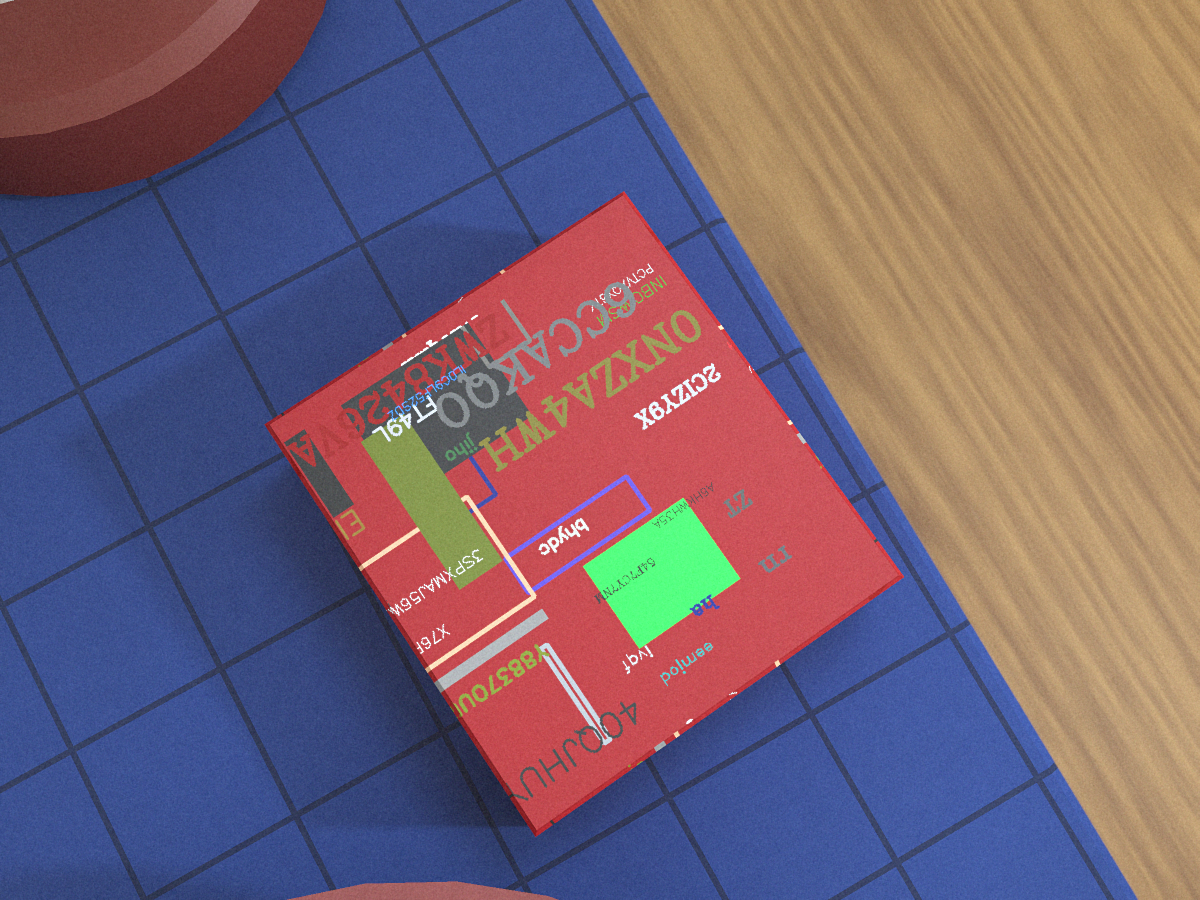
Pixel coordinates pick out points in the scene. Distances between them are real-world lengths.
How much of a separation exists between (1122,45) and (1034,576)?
1.252ft

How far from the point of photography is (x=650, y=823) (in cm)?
25.7

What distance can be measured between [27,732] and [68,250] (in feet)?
0.29

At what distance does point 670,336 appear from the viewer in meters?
0.24

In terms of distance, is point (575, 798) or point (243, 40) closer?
point (575, 798)

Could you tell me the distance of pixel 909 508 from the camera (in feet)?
3.13

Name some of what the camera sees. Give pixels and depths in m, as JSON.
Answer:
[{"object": "box", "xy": [582, 509], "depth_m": 0.240}]

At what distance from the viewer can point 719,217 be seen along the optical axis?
280 millimetres

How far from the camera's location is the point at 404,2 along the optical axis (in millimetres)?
287

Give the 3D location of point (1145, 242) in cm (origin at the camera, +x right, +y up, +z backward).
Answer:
(37.2, 14.1, -99.1)

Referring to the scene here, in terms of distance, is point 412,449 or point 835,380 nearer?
point 412,449

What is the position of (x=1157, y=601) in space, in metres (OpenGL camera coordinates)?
(0.362, -0.098, -0.944)

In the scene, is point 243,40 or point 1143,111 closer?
point 243,40

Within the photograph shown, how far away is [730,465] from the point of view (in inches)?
9.50

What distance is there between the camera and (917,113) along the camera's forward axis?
3.307ft

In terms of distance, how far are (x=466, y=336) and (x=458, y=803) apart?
8.3 cm

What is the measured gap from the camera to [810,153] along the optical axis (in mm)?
1002
